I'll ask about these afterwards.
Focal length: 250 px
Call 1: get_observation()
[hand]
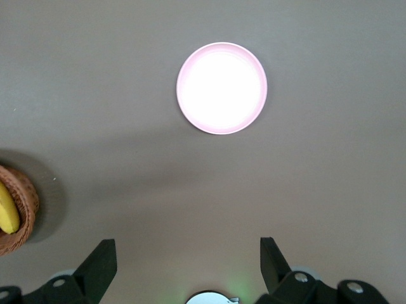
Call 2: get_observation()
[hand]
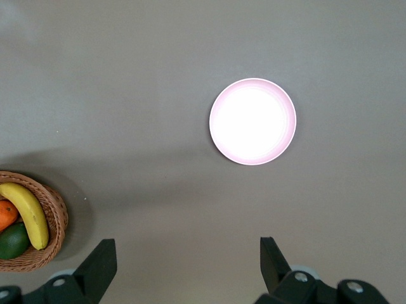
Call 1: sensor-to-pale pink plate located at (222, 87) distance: 552 millimeters.
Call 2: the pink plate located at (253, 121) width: 198 millimeters.
